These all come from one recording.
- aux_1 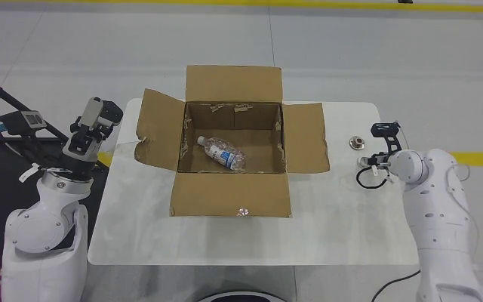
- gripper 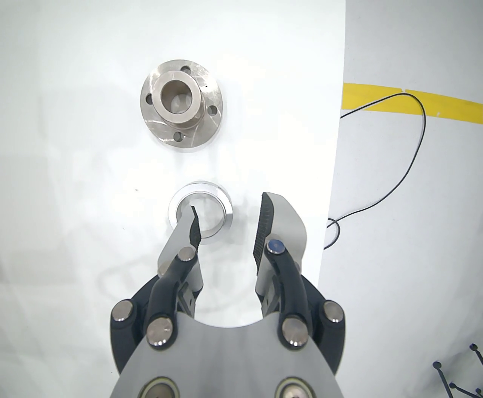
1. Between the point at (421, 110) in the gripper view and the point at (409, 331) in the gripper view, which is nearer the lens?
the point at (421, 110) in the gripper view
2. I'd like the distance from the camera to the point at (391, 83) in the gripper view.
68.0 centimeters
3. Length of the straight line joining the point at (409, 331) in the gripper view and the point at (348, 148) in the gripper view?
111.7 centimeters
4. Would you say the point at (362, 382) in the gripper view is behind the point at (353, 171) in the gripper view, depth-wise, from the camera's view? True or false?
true
